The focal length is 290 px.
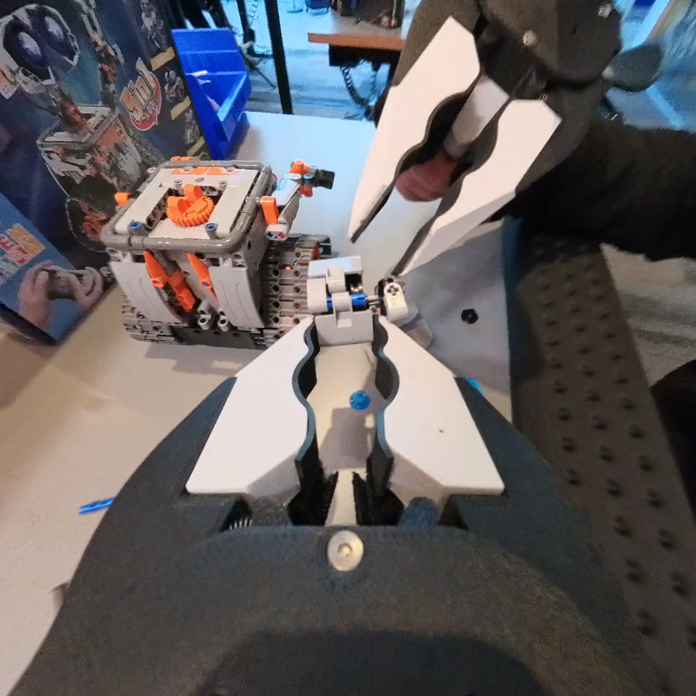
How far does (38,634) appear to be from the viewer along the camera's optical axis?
163 mm

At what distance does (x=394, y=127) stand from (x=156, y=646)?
0.544 ft

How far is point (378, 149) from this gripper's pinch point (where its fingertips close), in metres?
0.08

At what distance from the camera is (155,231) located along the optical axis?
18.6cm

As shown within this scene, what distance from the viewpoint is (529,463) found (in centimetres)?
6.8

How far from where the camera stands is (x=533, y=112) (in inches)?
5.19

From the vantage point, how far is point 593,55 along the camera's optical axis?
13.1 cm

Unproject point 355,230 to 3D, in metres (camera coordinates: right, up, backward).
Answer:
(0.003, 0.052, -0.130)

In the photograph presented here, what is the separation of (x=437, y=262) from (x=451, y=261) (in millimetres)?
16

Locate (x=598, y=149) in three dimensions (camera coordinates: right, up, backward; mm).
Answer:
(209, 166, -244)

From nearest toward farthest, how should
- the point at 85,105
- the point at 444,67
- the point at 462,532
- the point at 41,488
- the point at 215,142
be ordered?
the point at 462,532 → the point at 444,67 → the point at 41,488 → the point at 85,105 → the point at 215,142

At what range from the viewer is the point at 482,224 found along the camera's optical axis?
0.35 metres

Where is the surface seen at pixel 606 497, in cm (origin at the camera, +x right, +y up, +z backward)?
(16.0, -9.2, -18.0)

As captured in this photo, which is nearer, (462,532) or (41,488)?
(462,532)

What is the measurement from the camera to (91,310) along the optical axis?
29.1cm

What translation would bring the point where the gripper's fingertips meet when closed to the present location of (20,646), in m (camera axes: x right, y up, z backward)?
(-0.180, -0.180, -0.009)

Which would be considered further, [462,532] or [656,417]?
[656,417]

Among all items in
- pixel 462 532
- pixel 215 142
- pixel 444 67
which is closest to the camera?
pixel 462 532

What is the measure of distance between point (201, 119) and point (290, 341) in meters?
0.46

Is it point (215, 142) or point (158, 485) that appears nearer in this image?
point (158, 485)

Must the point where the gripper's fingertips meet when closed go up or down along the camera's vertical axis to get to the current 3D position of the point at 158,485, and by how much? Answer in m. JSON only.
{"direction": "down", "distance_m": 0.045}

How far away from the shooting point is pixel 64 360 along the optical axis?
26.0cm

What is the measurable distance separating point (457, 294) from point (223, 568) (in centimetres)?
29.7

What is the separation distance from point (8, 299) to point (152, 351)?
4.05 inches

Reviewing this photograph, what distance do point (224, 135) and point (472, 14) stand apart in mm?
398

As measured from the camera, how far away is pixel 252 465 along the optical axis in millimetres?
67

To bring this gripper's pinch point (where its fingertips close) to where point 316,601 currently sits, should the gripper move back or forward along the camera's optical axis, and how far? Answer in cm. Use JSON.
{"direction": "back", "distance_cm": 10.8}
